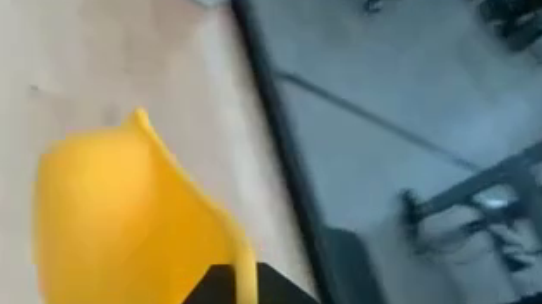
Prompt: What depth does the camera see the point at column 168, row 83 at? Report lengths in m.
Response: 0.478

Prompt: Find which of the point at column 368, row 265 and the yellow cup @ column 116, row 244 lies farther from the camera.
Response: point at column 368, row 265

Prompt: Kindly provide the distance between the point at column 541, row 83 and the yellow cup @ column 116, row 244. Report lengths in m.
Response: 6.253

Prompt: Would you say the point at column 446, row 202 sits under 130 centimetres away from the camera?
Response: no

